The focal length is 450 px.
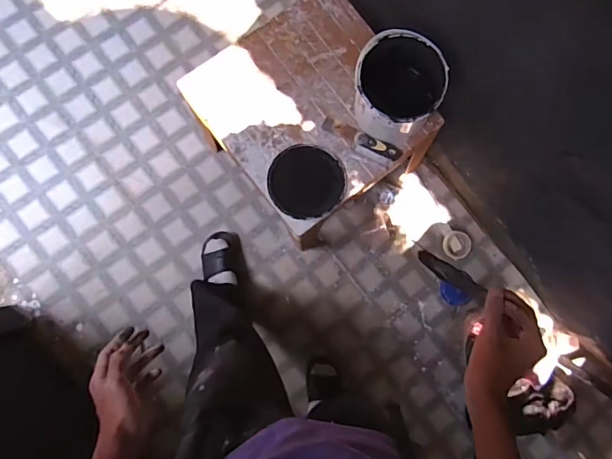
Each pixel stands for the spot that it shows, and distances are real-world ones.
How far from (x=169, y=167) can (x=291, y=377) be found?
795 millimetres

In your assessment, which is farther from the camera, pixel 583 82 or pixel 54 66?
pixel 54 66

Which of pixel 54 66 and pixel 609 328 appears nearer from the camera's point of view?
pixel 609 328

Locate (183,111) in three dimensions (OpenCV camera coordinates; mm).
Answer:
(-399, -394, 1558)

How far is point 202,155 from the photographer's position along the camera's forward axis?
1545mm

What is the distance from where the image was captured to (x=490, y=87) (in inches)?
41.43

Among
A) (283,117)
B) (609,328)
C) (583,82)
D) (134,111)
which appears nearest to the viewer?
(583,82)

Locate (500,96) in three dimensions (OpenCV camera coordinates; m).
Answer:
(0.468, -0.319, 1.035)

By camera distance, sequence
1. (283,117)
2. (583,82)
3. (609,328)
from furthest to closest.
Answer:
(609,328) → (283,117) → (583,82)

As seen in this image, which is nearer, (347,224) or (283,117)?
(283,117)

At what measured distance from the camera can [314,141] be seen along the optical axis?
42.74 inches

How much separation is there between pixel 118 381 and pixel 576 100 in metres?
0.917

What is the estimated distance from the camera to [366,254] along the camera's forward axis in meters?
1.531

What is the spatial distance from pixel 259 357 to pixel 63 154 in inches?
41.83

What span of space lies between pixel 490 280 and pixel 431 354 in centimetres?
33.2

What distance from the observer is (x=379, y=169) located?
1.071 metres

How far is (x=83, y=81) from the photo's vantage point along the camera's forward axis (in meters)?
1.589

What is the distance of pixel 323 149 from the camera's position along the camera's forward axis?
107.3 centimetres

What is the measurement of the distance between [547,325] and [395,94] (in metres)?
1.018

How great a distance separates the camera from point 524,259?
144.2cm

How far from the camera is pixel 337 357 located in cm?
150.1

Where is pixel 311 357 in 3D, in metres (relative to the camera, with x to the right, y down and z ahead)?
(0.025, 0.421, 1.506)

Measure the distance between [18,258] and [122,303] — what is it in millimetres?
343
